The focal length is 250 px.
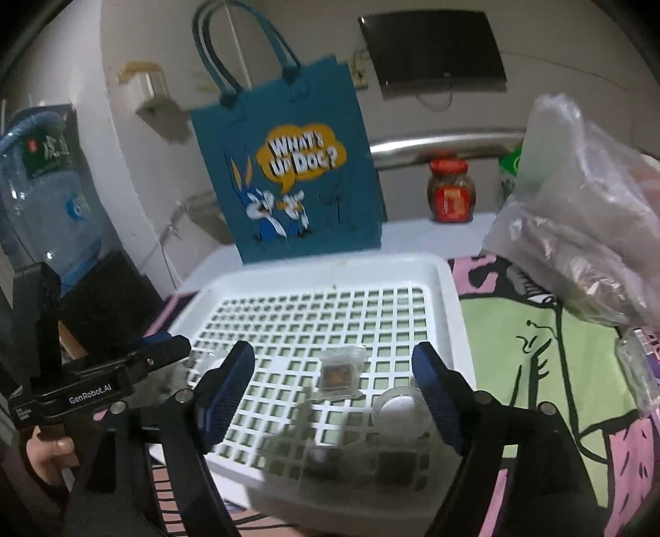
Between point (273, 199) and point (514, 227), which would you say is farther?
point (273, 199)

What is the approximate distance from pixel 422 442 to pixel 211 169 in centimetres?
45.1

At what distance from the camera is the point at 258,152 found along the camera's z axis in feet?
1.161

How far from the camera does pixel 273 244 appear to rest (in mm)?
429

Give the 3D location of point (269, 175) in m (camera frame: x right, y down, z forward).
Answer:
(-0.099, -0.161, 0.373)

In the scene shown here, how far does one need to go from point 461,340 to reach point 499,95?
1613 mm

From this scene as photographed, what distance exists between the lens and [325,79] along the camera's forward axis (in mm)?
270

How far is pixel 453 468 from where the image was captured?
10.4 cm

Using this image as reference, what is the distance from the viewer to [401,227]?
419mm

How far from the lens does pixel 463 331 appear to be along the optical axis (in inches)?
6.68

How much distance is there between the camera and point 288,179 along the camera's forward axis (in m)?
0.371

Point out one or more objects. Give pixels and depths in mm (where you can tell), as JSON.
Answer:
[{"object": "red-lidded jar", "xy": [452, 190], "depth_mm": 348}, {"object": "cartoon rabbit", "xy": [264, 208], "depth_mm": 403}, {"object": "clear round lid", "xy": [400, 409]}, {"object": "big water bottle", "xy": [37, 198]}, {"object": "crumpled clear plastic bag", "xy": [578, 231]}, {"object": "white grid tray", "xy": [330, 264], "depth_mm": 296}]

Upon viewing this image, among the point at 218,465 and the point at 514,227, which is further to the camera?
the point at 514,227

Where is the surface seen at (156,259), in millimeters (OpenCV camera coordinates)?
(-390, -40, 468)

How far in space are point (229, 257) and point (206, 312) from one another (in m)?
0.216

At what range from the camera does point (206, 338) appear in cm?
27.8

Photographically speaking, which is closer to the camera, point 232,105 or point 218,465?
point 218,465

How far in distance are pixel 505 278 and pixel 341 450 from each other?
24.5 cm
